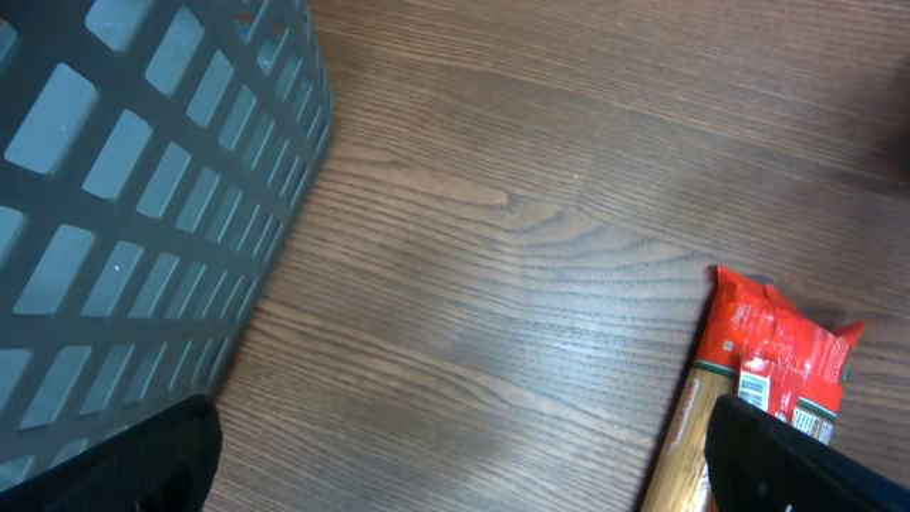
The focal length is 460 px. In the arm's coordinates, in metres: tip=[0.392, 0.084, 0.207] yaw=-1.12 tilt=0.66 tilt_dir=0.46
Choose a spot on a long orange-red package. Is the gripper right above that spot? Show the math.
Long orange-red package: pixel (759, 333)
Spot straight below the gripper: (456, 376)
Gap right in the image: about 0.180 m
Gap up in the image: about 0.028 m
Image right, in the arm's axes = (cos(yaw), sin(yaw)) = (cos(-1.12), sin(-1.12)) = (0.436, -0.900)
Image up, in the arm's axes = (-sin(yaw), cos(yaw)) = (0.900, 0.436)
Move = gap right * image right + gap up * image up = 0.180 * (0.436, -0.900) + 0.028 * (0.900, 0.436) = (0.104, -0.150) m
Goal = tip + move = (0.392, 0.084) + (0.104, -0.150) = (0.496, -0.066) m
Distance to move = sqrt(0.104^2 + (-0.150)^2) = 0.183 m
Lined up (within 0.02 m)? 0.183 >= 0.02, so no
